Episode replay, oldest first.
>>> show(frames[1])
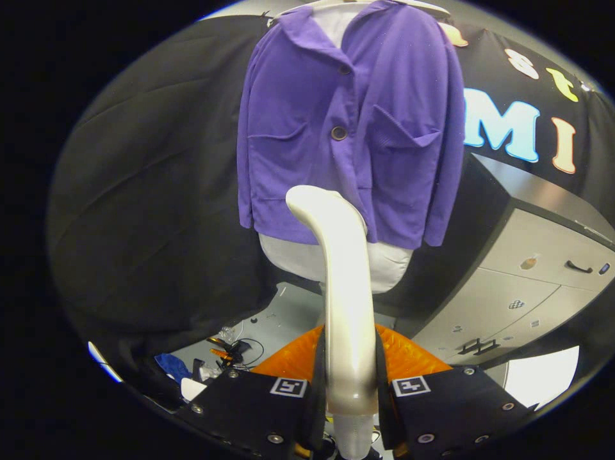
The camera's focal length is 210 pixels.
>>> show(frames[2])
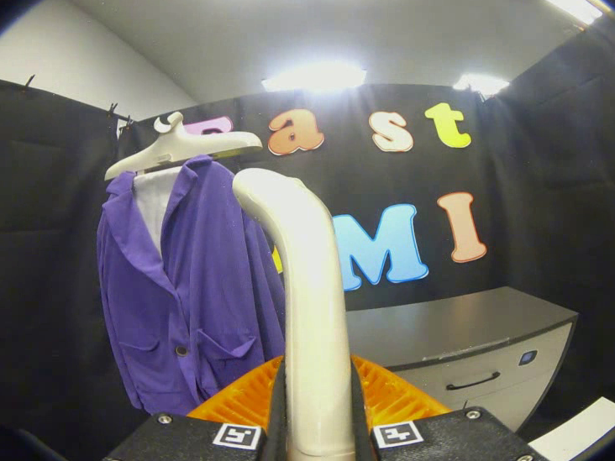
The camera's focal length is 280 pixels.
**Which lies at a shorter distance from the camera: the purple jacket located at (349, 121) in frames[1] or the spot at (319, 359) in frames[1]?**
the spot at (319, 359) in frames[1]

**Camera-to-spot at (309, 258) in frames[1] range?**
16.5 inches

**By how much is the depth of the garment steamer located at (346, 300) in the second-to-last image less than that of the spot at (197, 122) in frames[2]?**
37.1 inches

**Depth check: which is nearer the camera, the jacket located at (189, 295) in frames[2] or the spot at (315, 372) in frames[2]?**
the spot at (315, 372) in frames[2]

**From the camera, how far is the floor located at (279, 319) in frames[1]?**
46.7 inches

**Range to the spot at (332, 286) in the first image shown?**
4.8 inches

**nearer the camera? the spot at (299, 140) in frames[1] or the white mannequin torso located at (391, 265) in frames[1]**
the spot at (299, 140) in frames[1]

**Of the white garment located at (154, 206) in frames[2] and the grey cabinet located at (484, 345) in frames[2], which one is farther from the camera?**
the white garment

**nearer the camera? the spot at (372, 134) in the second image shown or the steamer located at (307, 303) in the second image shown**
the steamer located at (307, 303) in the second image shown

